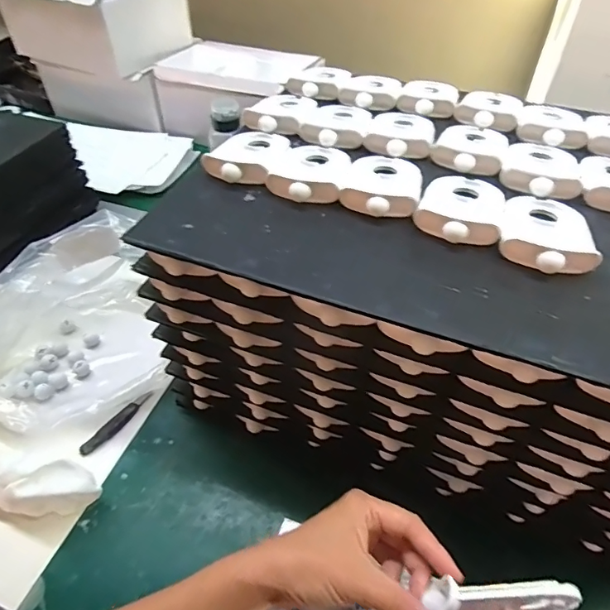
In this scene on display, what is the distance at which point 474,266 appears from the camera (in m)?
0.316

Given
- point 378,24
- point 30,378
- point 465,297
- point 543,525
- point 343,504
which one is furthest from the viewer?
point 378,24

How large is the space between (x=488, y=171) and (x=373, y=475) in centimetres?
28.2

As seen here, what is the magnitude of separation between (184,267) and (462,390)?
21.0 cm

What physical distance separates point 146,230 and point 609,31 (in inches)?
47.91

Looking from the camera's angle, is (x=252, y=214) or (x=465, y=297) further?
(x=252, y=214)

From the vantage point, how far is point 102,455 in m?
0.444

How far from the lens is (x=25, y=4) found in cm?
74.5

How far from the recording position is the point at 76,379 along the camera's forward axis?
0.499 metres

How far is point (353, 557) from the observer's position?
313 mm

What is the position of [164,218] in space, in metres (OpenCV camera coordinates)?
(-0.105, -0.065, 0.348)

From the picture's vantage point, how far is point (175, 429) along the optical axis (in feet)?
1.530

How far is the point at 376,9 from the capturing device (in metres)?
1.767

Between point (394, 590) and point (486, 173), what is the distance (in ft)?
1.034

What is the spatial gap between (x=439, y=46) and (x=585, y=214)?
1.614 meters

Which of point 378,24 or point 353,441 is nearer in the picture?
point 353,441

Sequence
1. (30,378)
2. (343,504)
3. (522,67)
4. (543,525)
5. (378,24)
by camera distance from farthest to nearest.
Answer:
(378,24), (522,67), (30,378), (543,525), (343,504)

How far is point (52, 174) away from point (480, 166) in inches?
22.14

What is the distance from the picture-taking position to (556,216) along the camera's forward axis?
34.7 cm

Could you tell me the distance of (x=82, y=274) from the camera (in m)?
0.537

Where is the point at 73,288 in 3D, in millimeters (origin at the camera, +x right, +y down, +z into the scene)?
(-272, -20, 547)

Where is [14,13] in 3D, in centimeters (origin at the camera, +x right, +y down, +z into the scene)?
(-47.4, -47.5, 75.5)
